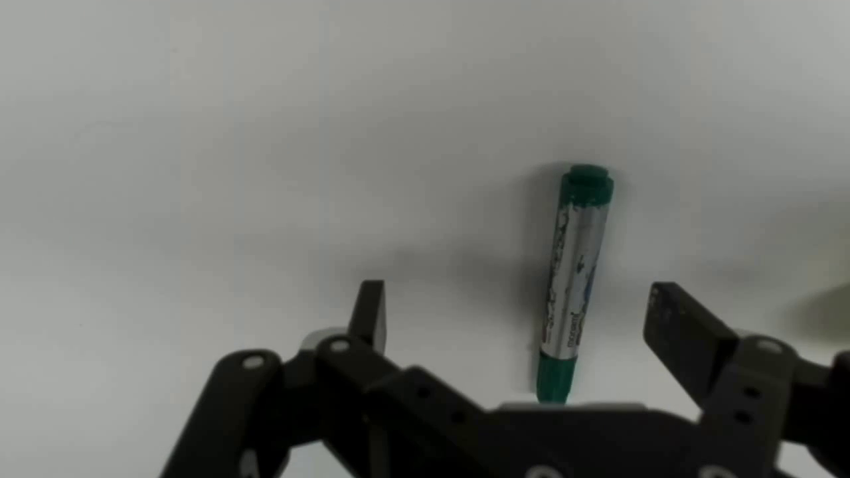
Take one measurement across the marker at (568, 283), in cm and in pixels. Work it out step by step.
Actual span ≈ 1.8 cm
Endpoints: (549, 280), (592, 287)
Apparent span = √((592 - 549)² + (287 - 280)²) = 44 px
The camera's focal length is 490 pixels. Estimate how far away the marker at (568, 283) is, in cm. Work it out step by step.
Depth = focal length × actual span / apparent span = 490 × 1.8 / 44 = 20.0 cm
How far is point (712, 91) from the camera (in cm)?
18.4
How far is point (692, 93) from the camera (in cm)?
18.4
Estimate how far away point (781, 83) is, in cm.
18.2
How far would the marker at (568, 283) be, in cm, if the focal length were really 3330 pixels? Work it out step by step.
Depth = focal length × actual span / apparent span = 3330 × 1.8 / 44 = 136.2 cm
